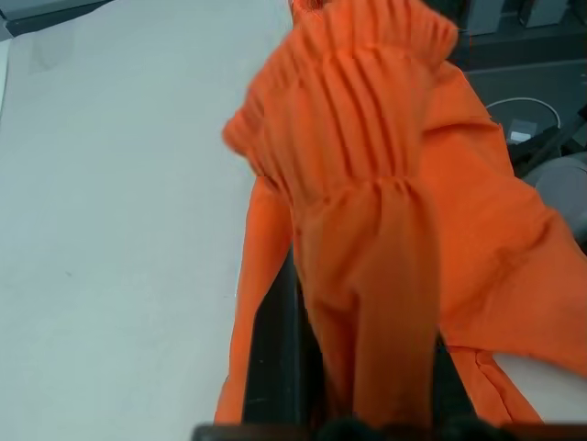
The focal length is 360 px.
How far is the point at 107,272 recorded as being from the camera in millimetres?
270

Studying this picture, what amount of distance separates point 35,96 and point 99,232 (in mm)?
248

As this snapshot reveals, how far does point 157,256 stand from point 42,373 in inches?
4.06

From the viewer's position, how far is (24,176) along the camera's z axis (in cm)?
34.9

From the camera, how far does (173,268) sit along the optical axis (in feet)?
0.860

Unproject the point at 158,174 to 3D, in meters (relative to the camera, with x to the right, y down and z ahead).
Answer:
(-0.116, -0.041, 0.318)

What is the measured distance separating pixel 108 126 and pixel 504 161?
0.353 metres

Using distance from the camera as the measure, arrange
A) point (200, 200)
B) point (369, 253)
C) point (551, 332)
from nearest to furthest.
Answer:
point (369, 253) → point (551, 332) → point (200, 200)

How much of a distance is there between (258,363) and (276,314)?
0.011 metres

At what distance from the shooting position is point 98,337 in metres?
0.243

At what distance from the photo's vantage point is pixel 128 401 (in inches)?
8.55

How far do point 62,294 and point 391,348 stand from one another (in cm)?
27.5

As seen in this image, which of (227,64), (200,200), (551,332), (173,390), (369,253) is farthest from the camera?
(227,64)

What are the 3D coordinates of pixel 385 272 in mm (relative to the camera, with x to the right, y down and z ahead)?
(19, 10, 71)

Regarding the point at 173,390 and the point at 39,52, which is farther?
the point at 39,52

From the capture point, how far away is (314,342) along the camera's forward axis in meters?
0.073

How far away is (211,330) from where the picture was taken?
0.232 metres

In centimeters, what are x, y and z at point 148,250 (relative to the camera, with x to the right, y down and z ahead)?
(-10.8, 2.3, 27.5)

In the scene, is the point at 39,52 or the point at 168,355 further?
the point at 39,52

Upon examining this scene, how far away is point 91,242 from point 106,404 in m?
0.128

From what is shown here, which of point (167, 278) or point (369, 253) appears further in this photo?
point (167, 278)

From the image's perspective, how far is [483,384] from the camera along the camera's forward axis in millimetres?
154

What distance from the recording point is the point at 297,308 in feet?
0.243
